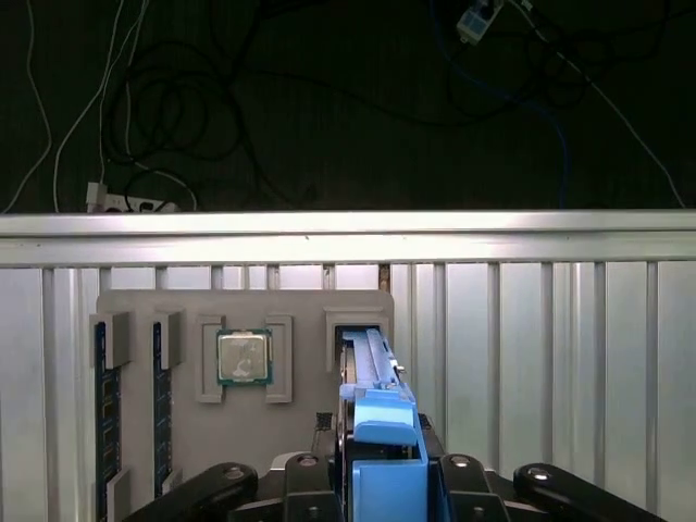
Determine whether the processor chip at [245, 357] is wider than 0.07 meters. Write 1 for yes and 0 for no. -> 0
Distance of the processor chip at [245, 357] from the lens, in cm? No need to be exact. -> 29
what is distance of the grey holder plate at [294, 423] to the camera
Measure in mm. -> 301
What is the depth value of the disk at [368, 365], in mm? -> 189
